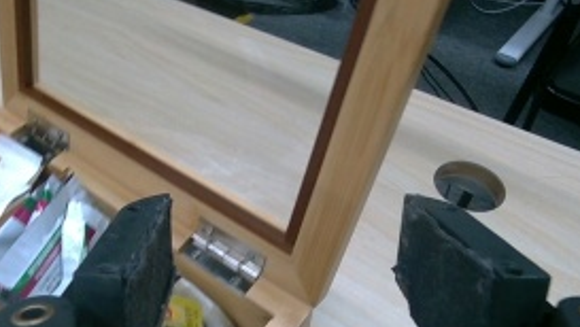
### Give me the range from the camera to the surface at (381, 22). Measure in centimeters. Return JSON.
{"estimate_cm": 14.9}

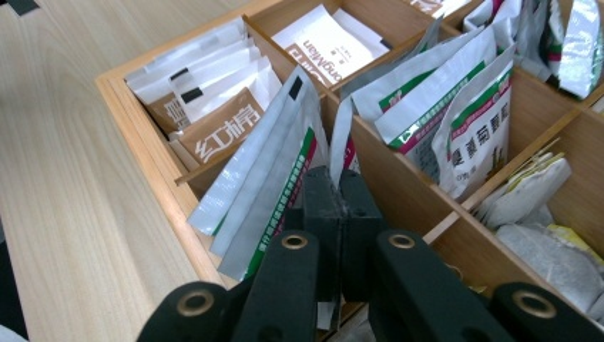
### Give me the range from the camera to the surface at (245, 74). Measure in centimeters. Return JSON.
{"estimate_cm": 16.1}

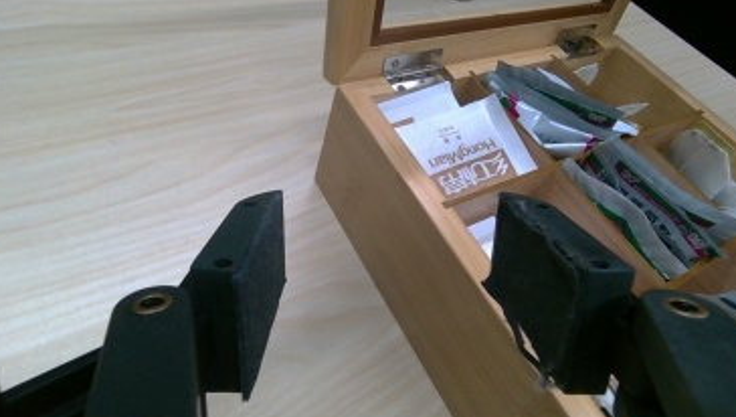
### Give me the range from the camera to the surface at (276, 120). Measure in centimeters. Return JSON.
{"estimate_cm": 28.9}

